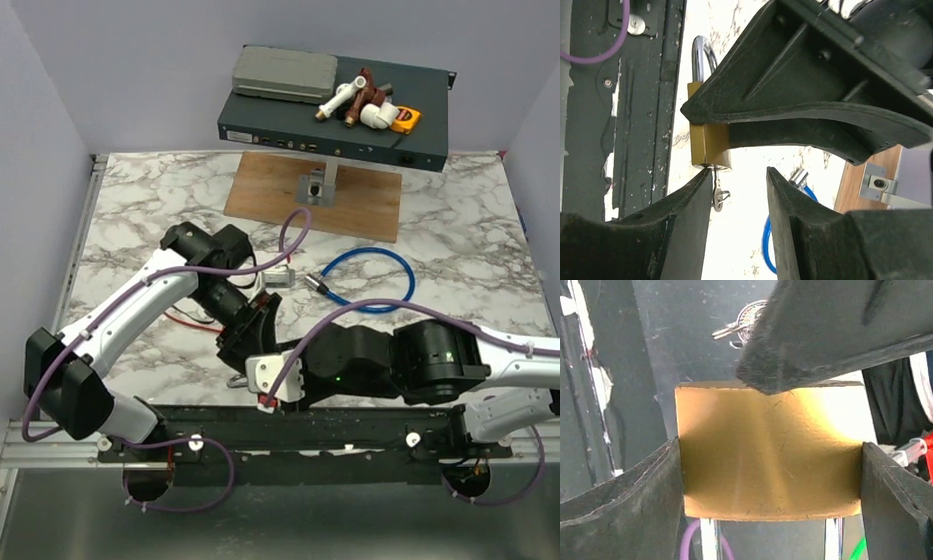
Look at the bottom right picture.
So how much further back is the point at (x=859, y=432) than the point at (x=905, y=313), then?
1.9 in.

Judging from the image, how far is the brass padlock at (x=771, y=452) from the point at (x=905, y=313)?
2.6 in.

I'd like to know the distance between the point at (x=911, y=287) and the point at (x=750, y=400).
2.5 in.

In this photo, does the brass padlock at (x=771, y=452) lie less than 4 in from the point the shot was taken from? Yes or no?
No.

What's the camera depth reading for the point at (x=860, y=406)?
5.1 in.

The point at (x=750, y=400) is how far from the camera?
5.1 in.

